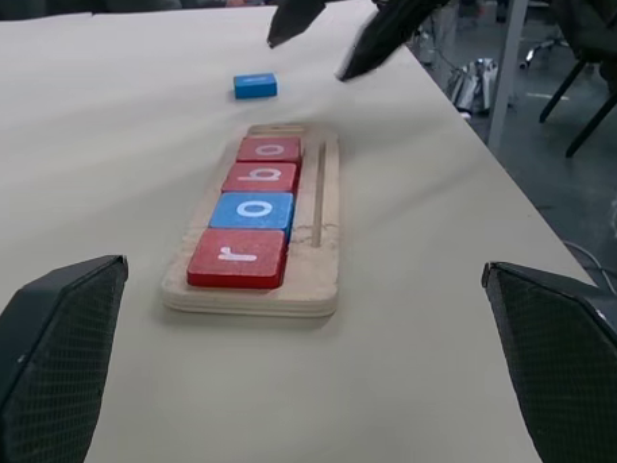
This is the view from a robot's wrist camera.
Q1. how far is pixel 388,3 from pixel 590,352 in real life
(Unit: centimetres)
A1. 27.2 cm.

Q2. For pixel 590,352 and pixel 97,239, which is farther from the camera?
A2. Pixel 97,239.

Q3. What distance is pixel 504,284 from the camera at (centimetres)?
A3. 9.8 cm.

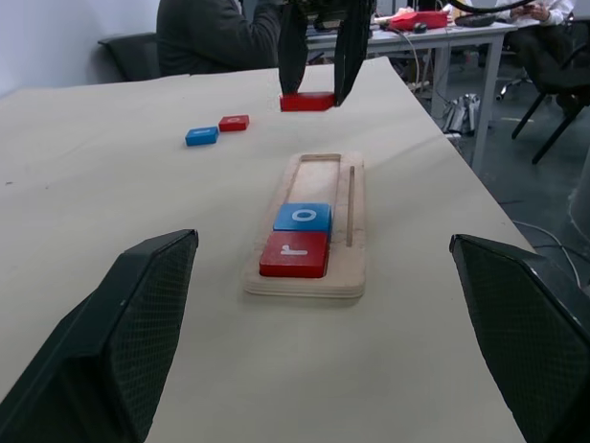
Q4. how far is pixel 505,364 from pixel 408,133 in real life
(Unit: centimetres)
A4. 30.6 cm.

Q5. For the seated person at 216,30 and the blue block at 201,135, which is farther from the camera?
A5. The seated person.

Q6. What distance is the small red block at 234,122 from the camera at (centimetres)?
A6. 40.4 cm.

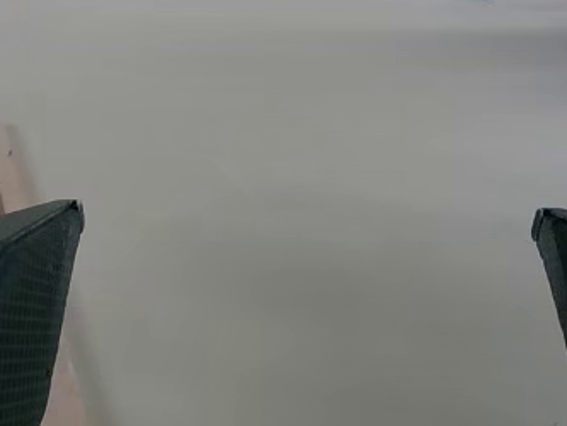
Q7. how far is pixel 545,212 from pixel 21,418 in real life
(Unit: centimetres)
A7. 8.0 cm.

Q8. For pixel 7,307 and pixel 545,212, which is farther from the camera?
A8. Pixel 545,212.

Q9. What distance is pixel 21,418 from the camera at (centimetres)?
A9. 7.6 cm.

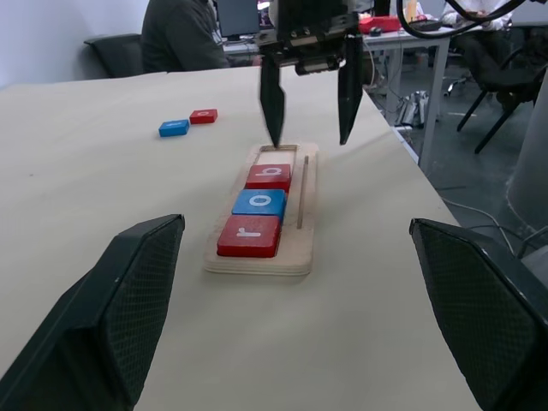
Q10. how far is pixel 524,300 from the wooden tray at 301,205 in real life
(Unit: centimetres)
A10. 15.7 cm.

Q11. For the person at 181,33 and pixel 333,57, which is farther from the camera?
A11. The person at 181,33.

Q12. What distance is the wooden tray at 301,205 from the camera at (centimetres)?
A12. 21.3 cm.

